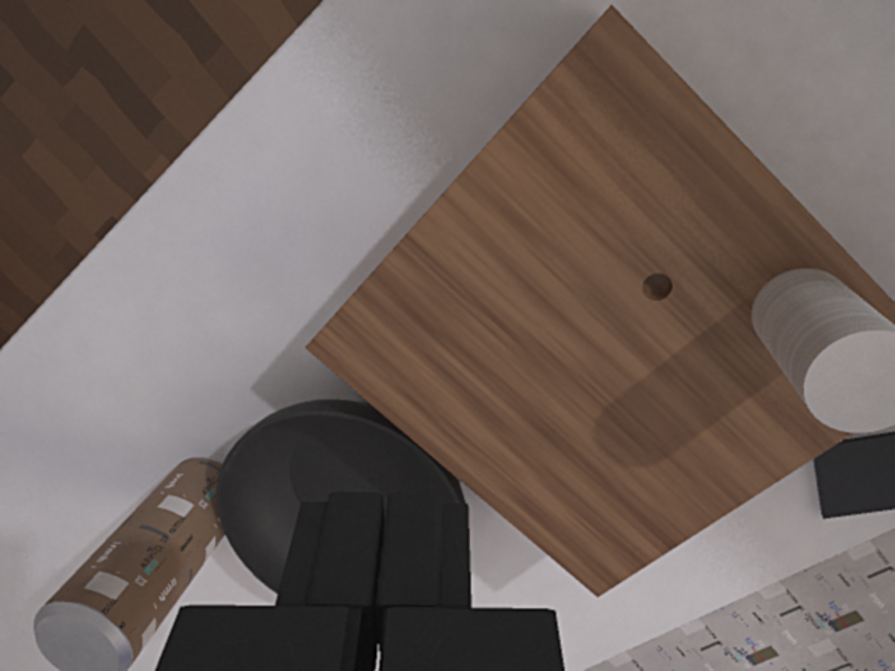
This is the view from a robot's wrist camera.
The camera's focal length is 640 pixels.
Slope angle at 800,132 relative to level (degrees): 0°
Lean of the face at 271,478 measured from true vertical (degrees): 54°
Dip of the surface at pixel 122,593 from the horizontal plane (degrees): 90°
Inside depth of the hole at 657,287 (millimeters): 8 mm
